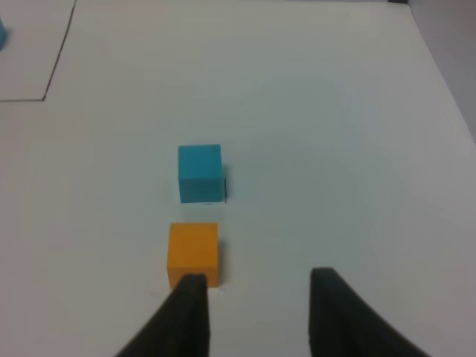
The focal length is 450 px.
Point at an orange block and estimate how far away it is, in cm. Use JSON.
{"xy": [192, 241], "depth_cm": 36.0}
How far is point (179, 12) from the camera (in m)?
0.649
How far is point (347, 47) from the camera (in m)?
0.602
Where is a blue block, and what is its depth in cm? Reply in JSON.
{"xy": [201, 167], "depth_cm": 40.6}
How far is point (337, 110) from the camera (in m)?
0.521
